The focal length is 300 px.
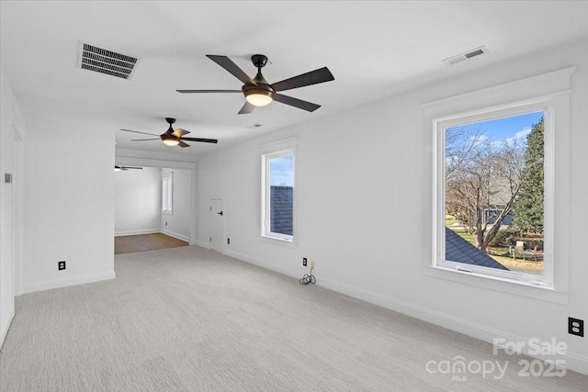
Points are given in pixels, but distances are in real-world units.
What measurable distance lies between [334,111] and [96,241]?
4.35m

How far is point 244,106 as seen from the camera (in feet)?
9.92

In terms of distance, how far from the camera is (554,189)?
245 centimetres

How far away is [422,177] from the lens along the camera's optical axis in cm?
333

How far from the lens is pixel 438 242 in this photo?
3.26 meters

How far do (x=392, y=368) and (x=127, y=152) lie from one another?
7.20 metres

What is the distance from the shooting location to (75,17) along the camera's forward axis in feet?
6.64

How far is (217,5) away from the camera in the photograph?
1.91 meters

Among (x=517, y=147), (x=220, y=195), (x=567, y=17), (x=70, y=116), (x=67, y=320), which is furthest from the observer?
(x=220, y=195)

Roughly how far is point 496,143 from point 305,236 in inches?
113

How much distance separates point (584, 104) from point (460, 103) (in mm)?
936

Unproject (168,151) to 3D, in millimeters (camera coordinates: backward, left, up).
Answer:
(-7633, 3230, 1136)

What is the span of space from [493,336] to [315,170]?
9.71 feet

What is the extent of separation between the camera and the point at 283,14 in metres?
2.02

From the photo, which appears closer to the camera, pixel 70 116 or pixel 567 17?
pixel 567 17

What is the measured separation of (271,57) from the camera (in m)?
2.61

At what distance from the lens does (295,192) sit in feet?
16.4

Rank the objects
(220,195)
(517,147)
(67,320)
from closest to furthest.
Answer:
(517,147) → (67,320) → (220,195)

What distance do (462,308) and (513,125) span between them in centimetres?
185

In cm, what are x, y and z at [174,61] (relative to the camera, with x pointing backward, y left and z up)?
(-269, 109, 122)

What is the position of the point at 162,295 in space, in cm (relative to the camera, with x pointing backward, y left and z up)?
(-412, 183, -138)

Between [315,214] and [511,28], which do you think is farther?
[315,214]

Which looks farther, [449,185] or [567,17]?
[449,185]
